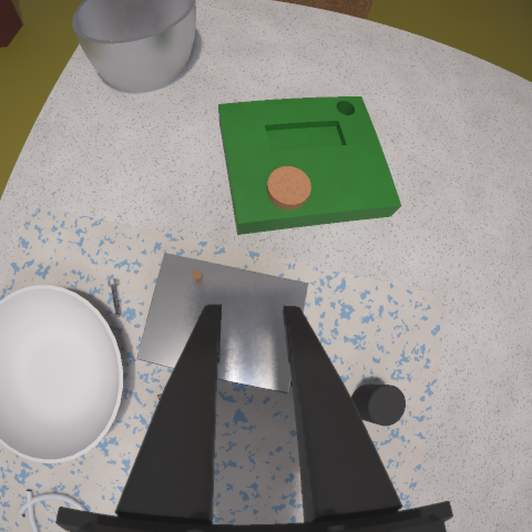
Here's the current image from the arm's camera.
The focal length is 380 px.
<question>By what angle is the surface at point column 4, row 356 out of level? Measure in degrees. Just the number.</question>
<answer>42</answer>
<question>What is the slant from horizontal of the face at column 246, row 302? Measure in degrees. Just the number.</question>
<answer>0</answer>
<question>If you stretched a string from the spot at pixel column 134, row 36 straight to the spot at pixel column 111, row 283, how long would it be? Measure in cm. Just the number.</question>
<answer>31.9</answer>
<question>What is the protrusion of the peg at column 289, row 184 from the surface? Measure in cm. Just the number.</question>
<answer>1.1</answer>
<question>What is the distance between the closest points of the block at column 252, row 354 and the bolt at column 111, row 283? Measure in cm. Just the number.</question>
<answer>4.0</answer>
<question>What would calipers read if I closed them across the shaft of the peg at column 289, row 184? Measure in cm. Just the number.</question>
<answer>3.8</answer>
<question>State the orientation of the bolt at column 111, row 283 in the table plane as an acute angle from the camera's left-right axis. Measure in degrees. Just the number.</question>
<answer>75</answer>
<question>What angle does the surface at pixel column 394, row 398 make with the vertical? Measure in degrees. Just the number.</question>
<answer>90</answer>
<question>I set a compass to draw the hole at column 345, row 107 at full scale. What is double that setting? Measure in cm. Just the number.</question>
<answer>2.0</answer>
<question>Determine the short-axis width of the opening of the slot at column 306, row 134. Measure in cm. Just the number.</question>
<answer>3.0</answer>
